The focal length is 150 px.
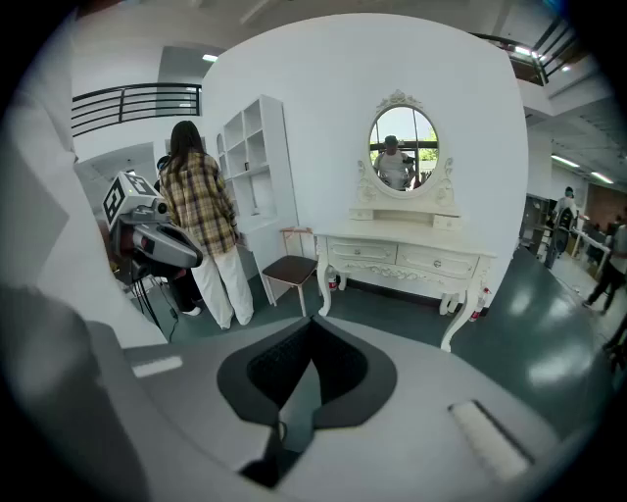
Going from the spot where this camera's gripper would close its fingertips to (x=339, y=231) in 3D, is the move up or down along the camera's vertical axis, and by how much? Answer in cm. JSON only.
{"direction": "up", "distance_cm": 15.5}

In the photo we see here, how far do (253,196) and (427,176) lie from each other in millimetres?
2070

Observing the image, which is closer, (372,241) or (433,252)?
(433,252)

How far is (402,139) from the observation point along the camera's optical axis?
0.84m

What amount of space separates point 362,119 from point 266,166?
976 millimetres

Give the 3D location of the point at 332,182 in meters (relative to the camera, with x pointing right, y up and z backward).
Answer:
(0.171, 0.606, -1.306)

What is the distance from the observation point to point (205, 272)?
1.07 m

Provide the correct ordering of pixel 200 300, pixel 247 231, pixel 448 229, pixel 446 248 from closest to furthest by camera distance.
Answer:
pixel 446 248
pixel 448 229
pixel 247 231
pixel 200 300

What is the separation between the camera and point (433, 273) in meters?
0.65

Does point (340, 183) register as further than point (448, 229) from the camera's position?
Yes

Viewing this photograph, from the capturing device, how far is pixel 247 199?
194.8cm

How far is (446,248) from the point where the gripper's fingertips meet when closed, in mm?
797

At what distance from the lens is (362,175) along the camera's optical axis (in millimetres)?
1059

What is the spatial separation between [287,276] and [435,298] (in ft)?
4.52

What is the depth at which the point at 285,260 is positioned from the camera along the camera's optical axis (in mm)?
1479

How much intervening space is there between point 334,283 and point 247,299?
919mm

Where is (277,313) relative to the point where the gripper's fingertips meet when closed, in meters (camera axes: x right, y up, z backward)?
(-0.363, -0.609, -1.309)

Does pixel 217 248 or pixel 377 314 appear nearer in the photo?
pixel 217 248

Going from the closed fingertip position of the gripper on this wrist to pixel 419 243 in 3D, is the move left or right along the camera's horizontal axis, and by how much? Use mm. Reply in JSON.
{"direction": "right", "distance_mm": 537}

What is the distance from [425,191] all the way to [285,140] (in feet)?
4.64

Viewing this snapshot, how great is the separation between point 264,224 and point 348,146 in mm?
1018

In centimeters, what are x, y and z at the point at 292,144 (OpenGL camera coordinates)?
(-22.8, 108.9, -136.9)

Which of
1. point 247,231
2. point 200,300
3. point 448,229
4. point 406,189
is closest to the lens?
point 448,229

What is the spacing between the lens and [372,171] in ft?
3.29

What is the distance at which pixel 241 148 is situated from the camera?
1.51 meters

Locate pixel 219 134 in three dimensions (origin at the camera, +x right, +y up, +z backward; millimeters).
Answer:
(-1283, 1546, -1528)

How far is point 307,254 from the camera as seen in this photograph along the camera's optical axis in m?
1.68
